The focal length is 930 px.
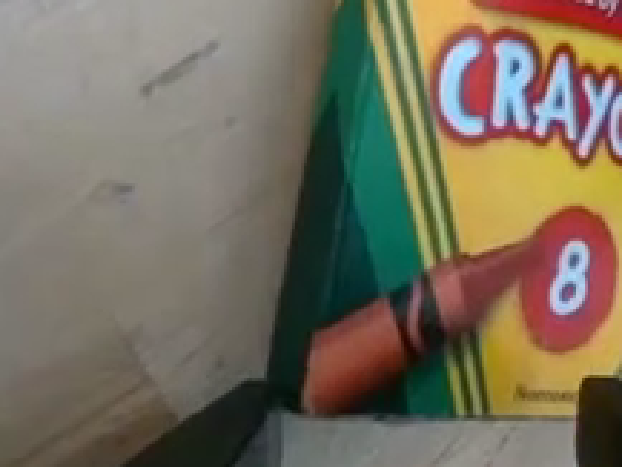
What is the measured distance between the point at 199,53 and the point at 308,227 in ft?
0.072

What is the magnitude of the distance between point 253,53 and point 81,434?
4.5 centimetres

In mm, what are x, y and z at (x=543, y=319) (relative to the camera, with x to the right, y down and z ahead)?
(28, 11, 113)

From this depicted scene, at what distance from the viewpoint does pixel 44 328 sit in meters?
0.093

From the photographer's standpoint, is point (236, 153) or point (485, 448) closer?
point (236, 153)

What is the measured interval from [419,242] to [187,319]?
1.06 inches

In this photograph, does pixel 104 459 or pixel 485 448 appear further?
pixel 485 448

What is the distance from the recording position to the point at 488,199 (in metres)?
0.106

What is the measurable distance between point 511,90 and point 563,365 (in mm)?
35

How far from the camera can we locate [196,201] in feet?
0.333

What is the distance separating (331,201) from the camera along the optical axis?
9.9cm

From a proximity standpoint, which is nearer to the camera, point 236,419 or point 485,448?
point 236,419

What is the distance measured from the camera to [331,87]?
101 mm

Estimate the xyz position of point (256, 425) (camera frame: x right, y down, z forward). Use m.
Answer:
(-0.005, 0.019, 0.090)

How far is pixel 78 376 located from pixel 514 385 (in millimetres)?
50

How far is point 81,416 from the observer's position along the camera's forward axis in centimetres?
9.8

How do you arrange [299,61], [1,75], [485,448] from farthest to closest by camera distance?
[485,448], [299,61], [1,75]

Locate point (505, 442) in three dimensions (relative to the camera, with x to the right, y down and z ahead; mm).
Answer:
(31, 33, 147)

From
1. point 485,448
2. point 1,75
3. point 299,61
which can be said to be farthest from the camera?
point 485,448

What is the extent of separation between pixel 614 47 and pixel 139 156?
0.062 metres

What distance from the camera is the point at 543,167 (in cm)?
11.1

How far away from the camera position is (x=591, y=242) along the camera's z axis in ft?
0.384

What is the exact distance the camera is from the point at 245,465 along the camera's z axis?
3.25 inches
